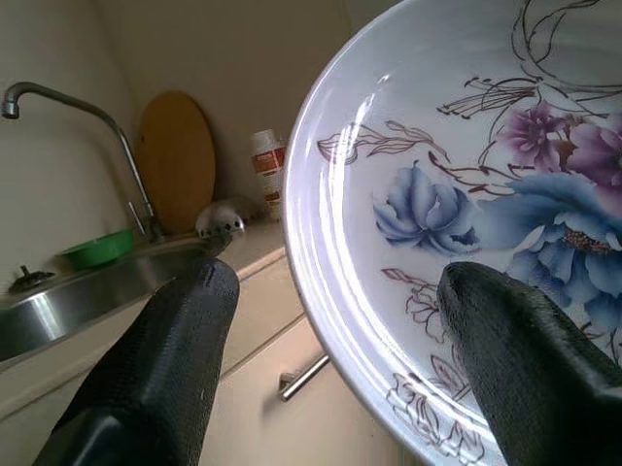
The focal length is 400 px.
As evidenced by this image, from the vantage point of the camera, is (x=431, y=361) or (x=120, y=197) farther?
(x=120, y=197)

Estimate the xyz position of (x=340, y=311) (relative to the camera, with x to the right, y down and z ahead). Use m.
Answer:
(0.008, 0.027, 0.135)

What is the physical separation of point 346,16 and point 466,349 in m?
0.48

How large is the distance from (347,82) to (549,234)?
94 mm

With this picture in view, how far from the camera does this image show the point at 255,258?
413 millimetres

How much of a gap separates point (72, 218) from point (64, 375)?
64.8cm

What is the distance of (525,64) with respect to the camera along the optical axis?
0.16 meters

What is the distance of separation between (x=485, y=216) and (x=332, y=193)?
2.25 inches

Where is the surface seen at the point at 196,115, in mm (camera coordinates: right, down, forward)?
(-230, -227, 763)

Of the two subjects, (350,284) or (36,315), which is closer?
(350,284)

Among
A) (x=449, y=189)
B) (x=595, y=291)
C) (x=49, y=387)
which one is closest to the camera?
(x=595, y=291)

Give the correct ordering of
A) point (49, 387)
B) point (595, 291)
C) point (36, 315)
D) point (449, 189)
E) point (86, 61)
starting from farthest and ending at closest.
1. point (86, 61)
2. point (36, 315)
3. point (49, 387)
4. point (449, 189)
5. point (595, 291)

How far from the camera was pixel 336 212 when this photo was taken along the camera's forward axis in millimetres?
155

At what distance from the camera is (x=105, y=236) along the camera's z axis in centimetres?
84.8

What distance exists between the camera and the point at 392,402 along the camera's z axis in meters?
0.12

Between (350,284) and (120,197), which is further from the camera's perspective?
(120,197)

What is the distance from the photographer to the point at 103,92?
86.7 cm

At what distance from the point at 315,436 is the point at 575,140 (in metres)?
0.39

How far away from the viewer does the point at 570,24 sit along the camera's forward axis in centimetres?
15.3

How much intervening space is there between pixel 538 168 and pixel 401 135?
52 millimetres

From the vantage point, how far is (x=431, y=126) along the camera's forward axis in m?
0.16

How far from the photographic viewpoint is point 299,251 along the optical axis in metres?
0.14

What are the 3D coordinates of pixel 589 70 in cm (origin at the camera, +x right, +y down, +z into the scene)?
(10.6, -6.3, 15.3)
